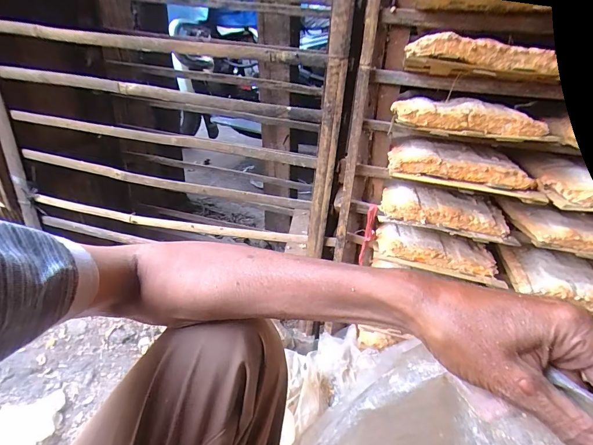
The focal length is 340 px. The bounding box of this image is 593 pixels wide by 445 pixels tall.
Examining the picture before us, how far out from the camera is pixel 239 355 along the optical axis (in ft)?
0.957

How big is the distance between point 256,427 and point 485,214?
50.0 cm

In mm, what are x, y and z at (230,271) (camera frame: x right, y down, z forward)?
(-58, 42, 294)

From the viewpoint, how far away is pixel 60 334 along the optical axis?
3.080 ft

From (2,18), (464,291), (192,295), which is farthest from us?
(2,18)

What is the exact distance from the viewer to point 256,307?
28.5cm

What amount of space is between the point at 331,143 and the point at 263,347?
455mm

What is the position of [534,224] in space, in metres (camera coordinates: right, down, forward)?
(0.403, 0.003, 0.575)

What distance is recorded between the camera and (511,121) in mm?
498

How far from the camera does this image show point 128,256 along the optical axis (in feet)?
1.037

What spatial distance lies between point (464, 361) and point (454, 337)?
0.016 metres

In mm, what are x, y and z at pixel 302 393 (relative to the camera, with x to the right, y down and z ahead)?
(11, 352, 698)

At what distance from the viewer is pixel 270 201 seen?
761 mm

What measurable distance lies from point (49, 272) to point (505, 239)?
0.625 meters

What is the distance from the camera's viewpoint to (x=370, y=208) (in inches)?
27.28

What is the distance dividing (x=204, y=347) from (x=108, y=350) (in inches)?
30.60

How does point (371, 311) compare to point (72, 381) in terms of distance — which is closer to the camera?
point (371, 311)

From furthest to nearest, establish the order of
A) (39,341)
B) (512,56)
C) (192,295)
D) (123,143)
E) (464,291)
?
(123,143) > (39,341) > (512,56) > (192,295) > (464,291)

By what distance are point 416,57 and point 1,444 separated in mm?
1044

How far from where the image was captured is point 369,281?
0.834ft

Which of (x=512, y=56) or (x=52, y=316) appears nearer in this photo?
(x=52, y=316)

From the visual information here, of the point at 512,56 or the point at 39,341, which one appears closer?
the point at 512,56

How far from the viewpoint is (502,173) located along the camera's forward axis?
0.535 meters
